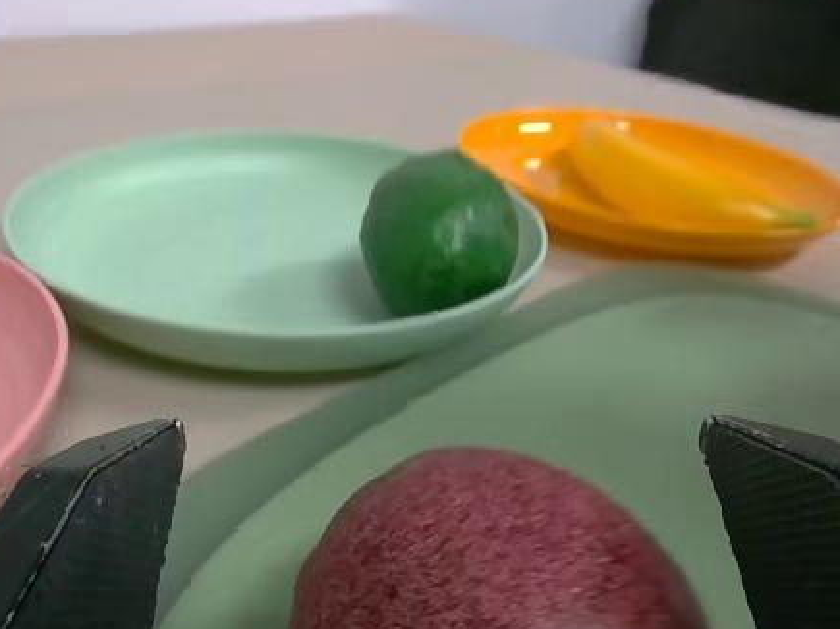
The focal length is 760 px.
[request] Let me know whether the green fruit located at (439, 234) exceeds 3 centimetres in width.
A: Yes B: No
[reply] A: Yes
